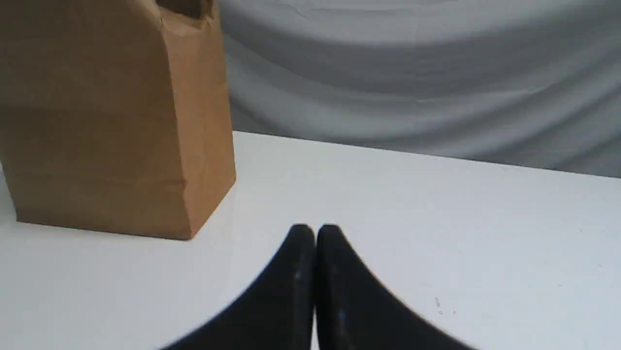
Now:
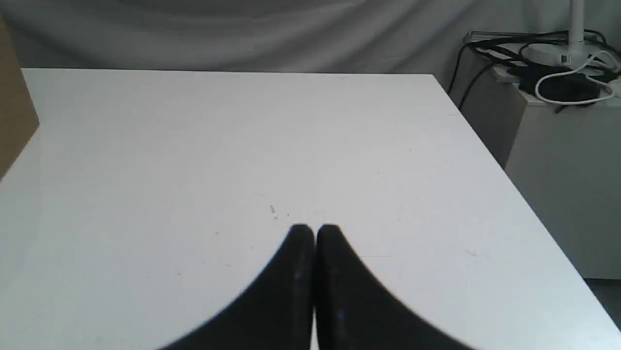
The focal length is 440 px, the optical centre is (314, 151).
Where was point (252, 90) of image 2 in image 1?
[418, 173]
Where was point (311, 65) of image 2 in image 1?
[473, 149]
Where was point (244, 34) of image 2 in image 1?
[407, 114]
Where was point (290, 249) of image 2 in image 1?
on the gripper
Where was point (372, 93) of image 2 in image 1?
[551, 192]
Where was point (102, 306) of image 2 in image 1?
out of view
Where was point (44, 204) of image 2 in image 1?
[234, 256]
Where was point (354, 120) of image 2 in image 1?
[529, 220]
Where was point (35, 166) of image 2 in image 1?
[229, 220]
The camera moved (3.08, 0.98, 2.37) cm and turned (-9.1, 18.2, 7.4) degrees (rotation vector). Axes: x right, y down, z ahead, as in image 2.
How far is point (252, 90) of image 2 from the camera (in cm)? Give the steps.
In image 1: (418, 173)
Lens distortion: small
Corrected for the turn = (418, 173) rotated by (9.1, -18.2, -7.4) degrees = (274, 98)
Shift in x = 274 − 252 = 22 px
Pixels from centre = 274 − 314 = -40 px
Depth = (focal length × move right − pixels from centre × move ahead) ÷ shift = (440 × 3.08 − (-40) × 2.37) ÷ 22 = (1355.2 − (-94.8)) ÷ 22 = 1450 ÷ 22 = 65.9 cm
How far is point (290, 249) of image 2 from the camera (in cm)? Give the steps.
In image 1: it moves with the camera, so can't triangulate
Estimated depth ≈ 9.8 cm
